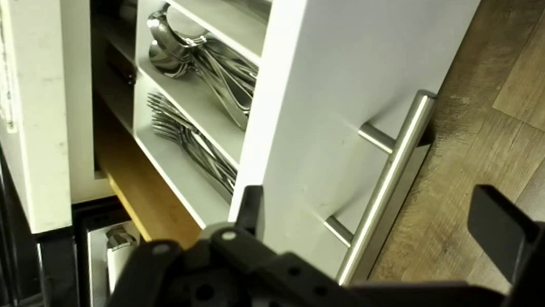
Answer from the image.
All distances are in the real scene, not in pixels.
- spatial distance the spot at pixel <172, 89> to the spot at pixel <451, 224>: 0.915 m
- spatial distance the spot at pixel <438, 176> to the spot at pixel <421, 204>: 0.113 m
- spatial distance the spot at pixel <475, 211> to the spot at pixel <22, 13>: 0.383 m
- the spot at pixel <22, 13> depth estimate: 0.347 m
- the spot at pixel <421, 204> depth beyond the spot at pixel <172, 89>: 0.685 m
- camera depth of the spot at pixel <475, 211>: 0.151 m
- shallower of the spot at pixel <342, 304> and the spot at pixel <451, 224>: The spot at pixel <342, 304>
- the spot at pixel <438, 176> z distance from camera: 1.059 m
